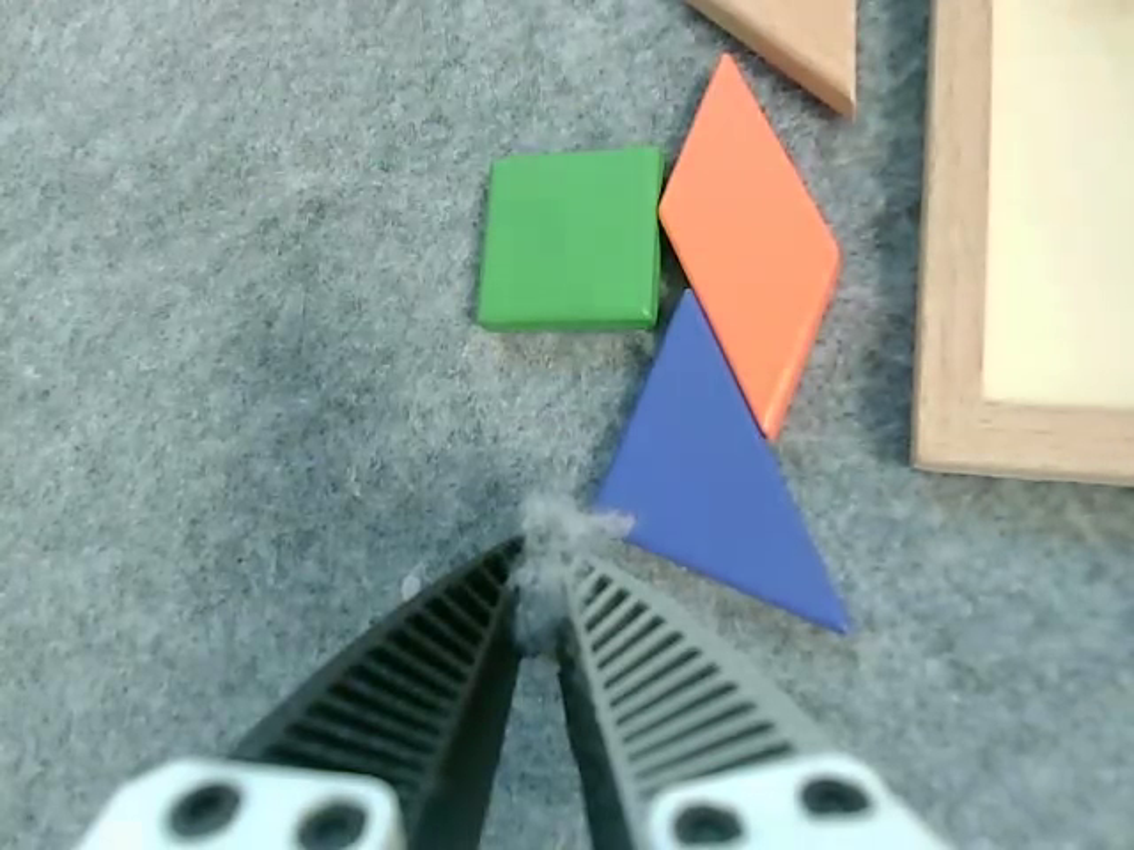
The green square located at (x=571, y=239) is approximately 0.037 m in width.
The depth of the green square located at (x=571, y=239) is 0.156 m.
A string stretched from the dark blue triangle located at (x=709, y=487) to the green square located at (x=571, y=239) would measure 0.056 m.
